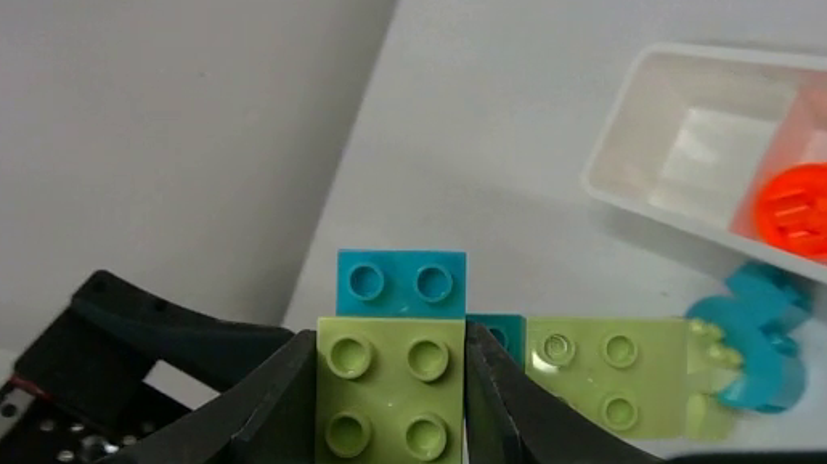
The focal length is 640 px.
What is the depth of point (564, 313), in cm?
45.4
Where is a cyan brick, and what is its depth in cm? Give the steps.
Location: (403, 278)
Endpoints: (338, 282), (466, 284)
Size in pixels = sqrt((466 - 338)^2 + (284 - 282)^2) = 128 px
Actual size: about 3.2 cm
Depth = focal length * actual size / size in pixels = 640 * 3.2 / 128 = 16.0 cm
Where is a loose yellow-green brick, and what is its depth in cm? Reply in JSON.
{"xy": [612, 378], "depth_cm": 17.4}
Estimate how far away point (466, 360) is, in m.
0.13
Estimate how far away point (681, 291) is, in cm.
38.5
